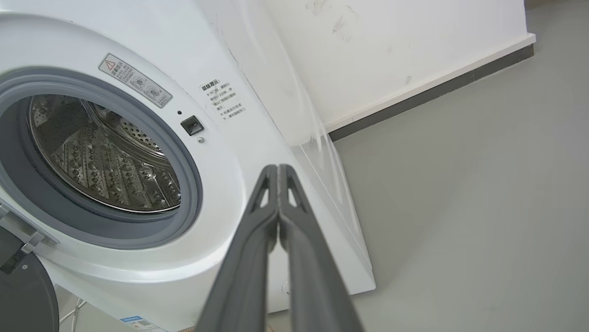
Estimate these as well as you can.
Along the viewing direction, how far away is the spot at pixel [126, 25]? Measure in millimeters. 245
Estimate the distance from the camera to the spot at pixel [376, 41]. Measure in millimeters. 835
Can you see whether the spot at pixel [110, 82] or the spot at pixel [369, 50] is farther from the camera? spot at pixel [369, 50]
Estimate the camera's range to the spot at pixel [435, 326]. Measure in millimeters. 483
